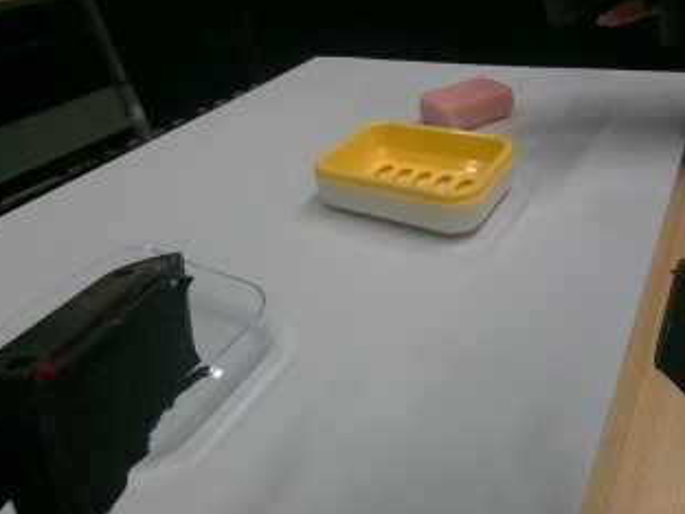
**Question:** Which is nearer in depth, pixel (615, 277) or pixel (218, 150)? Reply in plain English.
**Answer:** From the camera's viewpoint, the closer of pixel (615, 277) and pixel (218, 150) is pixel (615, 277).

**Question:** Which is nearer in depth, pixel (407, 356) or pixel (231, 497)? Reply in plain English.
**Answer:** From the camera's viewpoint, the closer of pixel (407, 356) and pixel (231, 497) is pixel (231, 497).

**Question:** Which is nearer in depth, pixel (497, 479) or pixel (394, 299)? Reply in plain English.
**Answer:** From the camera's viewpoint, the closer of pixel (497, 479) and pixel (394, 299) is pixel (497, 479).

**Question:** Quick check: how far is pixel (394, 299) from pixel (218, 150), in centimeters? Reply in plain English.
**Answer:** The estimated distance from pixel (218, 150) to pixel (394, 299) is 30.2 centimeters.

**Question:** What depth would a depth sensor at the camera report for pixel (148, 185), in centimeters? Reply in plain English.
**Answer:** The camera sees pixel (148, 185) at a depth of 45.5 centimeters.

